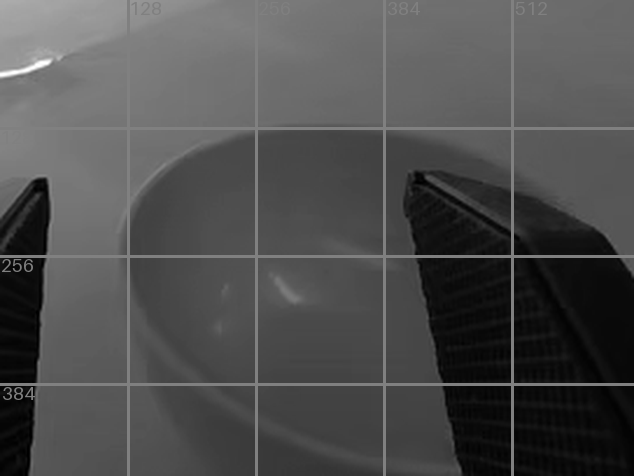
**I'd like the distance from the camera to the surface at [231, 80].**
~0.410 meters.

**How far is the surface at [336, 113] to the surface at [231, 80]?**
~0.051 meters.

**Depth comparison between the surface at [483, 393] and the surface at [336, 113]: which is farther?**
The surface at [336, 113].

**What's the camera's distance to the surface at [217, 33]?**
~0.447 meters.

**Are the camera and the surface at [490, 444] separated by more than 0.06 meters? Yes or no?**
Yes.

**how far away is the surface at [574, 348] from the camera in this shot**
~0.073 meters.

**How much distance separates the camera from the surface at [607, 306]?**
~0.076 meters.

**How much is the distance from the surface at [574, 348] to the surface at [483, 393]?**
~0.016 meters.

